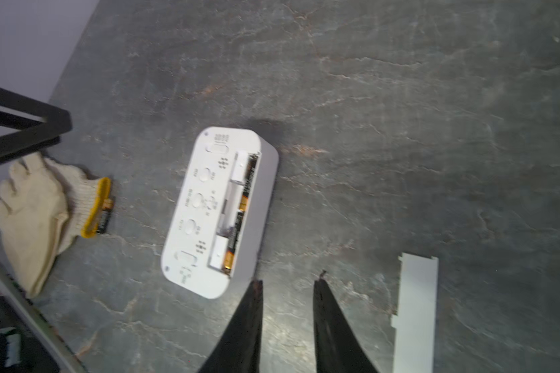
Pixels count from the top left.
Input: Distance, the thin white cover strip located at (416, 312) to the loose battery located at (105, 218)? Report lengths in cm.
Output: approximately 37.4 centimetres
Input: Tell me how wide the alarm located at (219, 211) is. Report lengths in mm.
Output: approximately 86 millimetres
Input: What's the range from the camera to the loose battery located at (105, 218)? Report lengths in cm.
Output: approximately 30.9 centimetres
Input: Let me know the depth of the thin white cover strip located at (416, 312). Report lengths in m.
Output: approximately 0.168 metres
